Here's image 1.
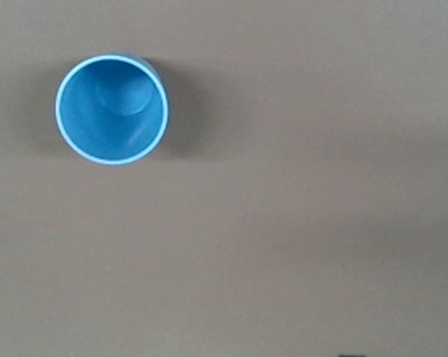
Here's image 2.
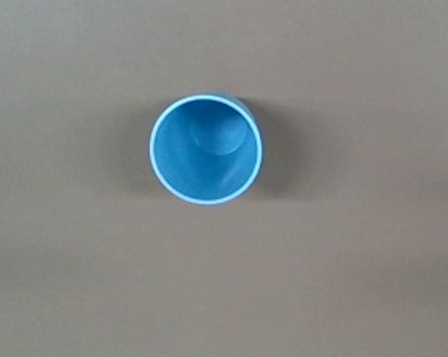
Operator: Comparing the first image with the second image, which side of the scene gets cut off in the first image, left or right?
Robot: Left
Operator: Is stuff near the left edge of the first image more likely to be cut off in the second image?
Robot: No
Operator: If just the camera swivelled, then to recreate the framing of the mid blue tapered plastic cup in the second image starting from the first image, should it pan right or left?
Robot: Left
